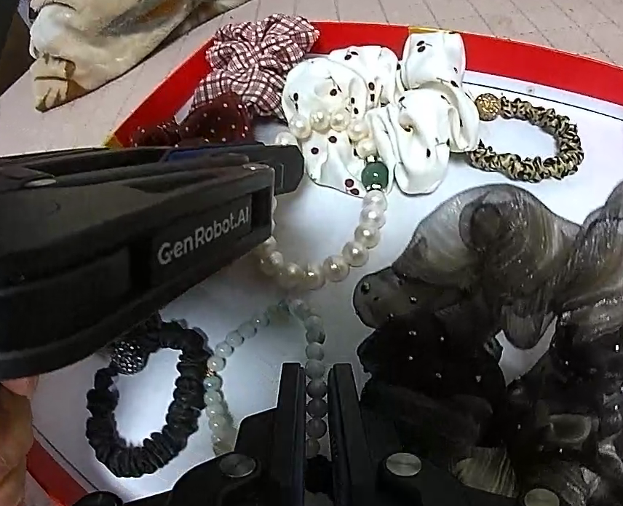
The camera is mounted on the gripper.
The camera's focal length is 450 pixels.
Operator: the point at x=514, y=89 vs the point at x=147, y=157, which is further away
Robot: The point at x=514, y=89.
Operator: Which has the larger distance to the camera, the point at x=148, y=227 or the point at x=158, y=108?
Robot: The point at x=158, y=108.
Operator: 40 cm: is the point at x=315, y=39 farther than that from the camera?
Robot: No.
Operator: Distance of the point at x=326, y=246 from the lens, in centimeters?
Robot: Roughly 17.5 cm.
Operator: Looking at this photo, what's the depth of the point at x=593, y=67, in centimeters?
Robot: Roughly 17.7 cm.
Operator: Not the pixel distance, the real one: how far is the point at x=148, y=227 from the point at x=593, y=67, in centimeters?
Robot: Roughly 21.8 cm.
